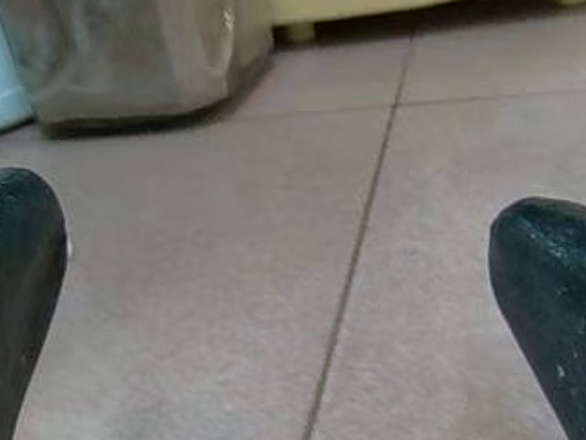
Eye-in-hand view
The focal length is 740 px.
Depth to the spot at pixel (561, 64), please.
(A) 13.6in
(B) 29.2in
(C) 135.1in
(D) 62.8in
(A)

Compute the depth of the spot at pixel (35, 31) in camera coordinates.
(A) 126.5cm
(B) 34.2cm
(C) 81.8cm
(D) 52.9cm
(B)

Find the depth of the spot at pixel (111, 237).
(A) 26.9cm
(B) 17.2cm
(A)

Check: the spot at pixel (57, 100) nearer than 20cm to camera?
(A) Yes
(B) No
(B)

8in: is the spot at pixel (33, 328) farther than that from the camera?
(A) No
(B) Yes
(A)

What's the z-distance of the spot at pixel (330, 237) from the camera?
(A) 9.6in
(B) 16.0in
(A)

